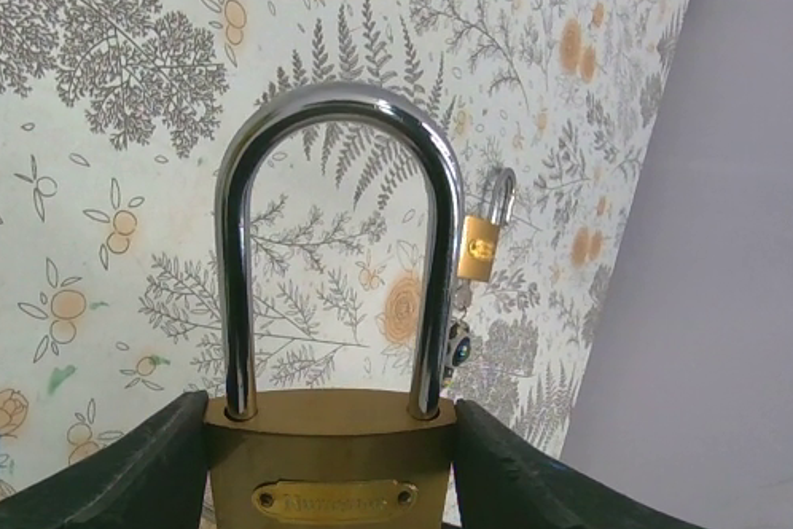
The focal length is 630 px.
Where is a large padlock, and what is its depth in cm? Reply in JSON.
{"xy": [328, 477], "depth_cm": 13.6}
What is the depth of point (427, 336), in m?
0.127
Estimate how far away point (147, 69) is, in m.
0.226
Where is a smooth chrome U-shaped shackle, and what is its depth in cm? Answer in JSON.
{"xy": [319, 102], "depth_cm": 10.5}
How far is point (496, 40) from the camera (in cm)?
39.6
